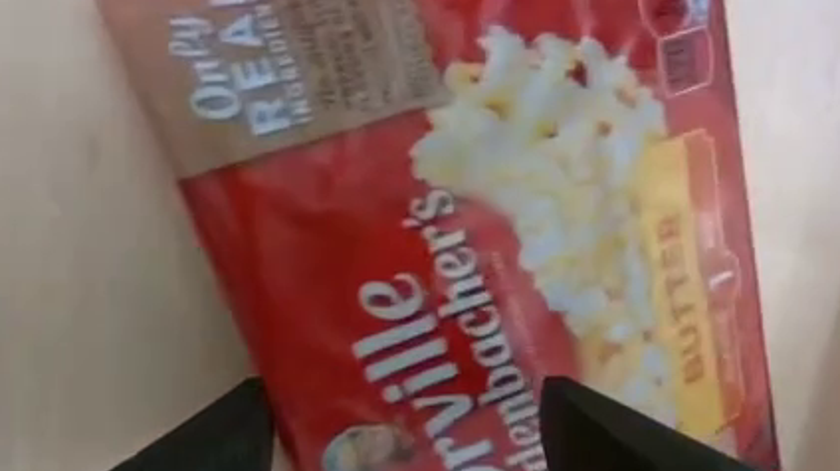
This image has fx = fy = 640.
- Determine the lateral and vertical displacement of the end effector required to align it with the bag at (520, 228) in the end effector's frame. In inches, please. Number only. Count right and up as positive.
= (0.7, 1.0)
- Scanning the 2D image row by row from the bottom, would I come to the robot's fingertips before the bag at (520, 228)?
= yes
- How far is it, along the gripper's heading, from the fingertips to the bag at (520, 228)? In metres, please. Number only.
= 0.013
